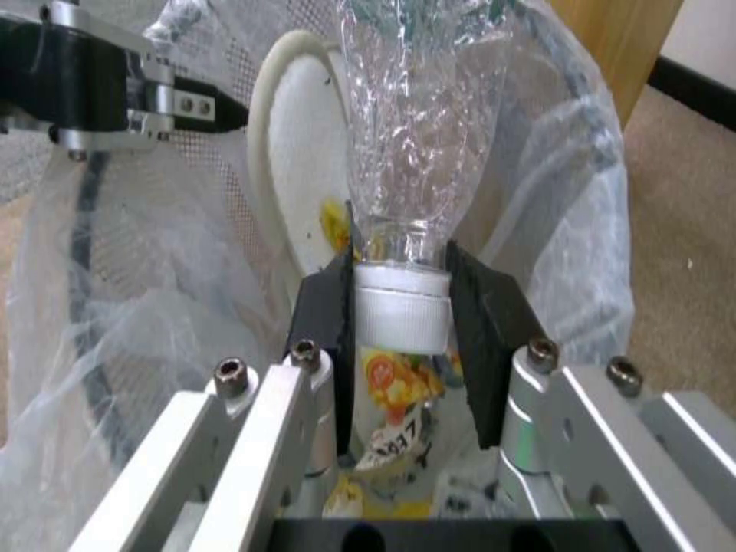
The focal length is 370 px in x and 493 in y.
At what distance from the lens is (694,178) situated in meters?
0.660

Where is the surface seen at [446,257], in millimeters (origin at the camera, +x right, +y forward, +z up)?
(26, 126, 5)

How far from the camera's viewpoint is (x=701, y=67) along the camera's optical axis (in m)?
0.745

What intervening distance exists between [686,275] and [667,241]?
5.5 cm

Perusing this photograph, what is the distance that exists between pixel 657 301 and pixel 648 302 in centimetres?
1.2

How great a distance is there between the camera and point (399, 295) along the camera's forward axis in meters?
0.118

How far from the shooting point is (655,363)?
1.584 ft

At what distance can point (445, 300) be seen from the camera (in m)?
0.121

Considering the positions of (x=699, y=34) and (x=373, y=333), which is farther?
(x=699, y=34)

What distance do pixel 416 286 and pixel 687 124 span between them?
3.005 feet

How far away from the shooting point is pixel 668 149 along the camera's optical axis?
0.702 metres

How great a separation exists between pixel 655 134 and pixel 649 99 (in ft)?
0.344

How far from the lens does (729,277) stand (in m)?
0.547

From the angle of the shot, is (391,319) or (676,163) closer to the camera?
(391,319)

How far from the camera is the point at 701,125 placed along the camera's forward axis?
73.9 cm

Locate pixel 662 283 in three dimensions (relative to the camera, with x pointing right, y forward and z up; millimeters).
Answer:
(437, 547, -9)
